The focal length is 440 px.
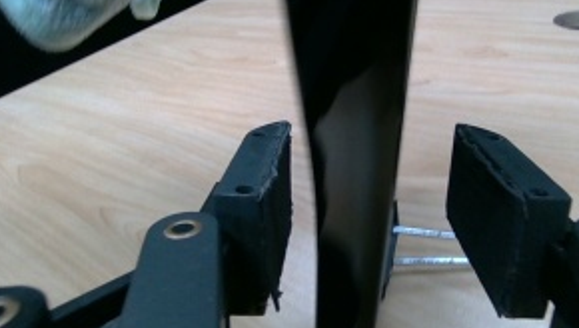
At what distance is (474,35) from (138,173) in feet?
1.054

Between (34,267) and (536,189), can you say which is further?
(34,267)

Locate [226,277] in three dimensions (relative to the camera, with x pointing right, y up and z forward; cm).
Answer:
(-1.0, -1.9, 7.4)

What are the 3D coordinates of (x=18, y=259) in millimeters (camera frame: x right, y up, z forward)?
(-165, -58, 287)

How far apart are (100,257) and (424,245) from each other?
7.35 inches

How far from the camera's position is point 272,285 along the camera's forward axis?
0.083 m

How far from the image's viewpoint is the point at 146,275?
0.208 feet

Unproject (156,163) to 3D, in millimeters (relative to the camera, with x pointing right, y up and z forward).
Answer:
(-99, 1, 340)

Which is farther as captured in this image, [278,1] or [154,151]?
[278,1]

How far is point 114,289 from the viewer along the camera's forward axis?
0.072 m

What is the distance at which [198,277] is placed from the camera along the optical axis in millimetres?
62

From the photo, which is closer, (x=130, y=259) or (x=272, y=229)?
(x=272, y=229)

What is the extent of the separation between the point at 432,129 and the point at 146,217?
197mm

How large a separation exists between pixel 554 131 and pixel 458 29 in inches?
7.58

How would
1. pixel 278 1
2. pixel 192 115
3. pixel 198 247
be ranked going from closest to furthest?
pixel 198 247, pixel 192 115, pixel 278 1

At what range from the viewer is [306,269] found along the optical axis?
0.731 feet

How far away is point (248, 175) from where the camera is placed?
0.083 metres

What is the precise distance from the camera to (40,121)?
0.456 meters

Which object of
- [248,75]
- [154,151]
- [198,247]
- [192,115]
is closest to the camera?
[198,247]

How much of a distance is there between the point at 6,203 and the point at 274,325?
24.9cm

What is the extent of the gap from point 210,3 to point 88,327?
687 mm

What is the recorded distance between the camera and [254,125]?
352 millimetres

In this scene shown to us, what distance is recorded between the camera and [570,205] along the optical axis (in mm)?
68
